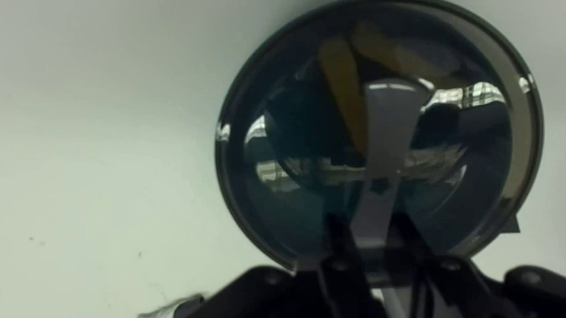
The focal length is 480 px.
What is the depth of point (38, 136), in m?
0.230
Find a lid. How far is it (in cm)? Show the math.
Position in the image: (304, 126)
Edge pixels: (216, 140), (540, 116)
Apparent span = √((540 - 216)² + (140 - 116)²) = 325 px
Real span ≈ 12.5 cm
Depth = focal length × real span / apparent span = 480 × 12.5 / 325 = 18.5 cm
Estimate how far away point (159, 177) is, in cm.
23.1
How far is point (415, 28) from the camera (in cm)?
17.5
